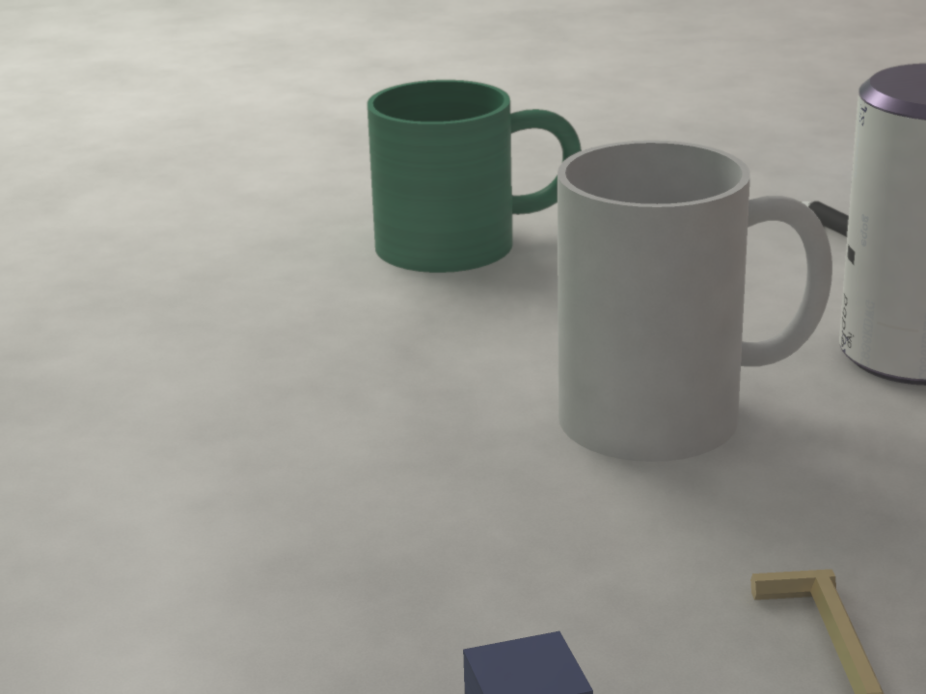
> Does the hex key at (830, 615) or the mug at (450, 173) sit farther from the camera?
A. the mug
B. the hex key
A. the mug
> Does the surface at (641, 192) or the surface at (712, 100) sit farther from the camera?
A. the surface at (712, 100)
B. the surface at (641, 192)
A. the surface at (712, 100)
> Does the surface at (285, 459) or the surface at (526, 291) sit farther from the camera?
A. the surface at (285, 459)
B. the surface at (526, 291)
B. the surface at (526, 291)
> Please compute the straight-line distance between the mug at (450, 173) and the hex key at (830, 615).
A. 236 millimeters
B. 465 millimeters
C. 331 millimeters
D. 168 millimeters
C. 331 millimeters
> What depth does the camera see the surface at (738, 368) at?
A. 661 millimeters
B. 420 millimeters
A. 661 millimeters
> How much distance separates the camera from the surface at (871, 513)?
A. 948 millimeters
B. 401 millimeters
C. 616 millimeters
C. 616 millimeters
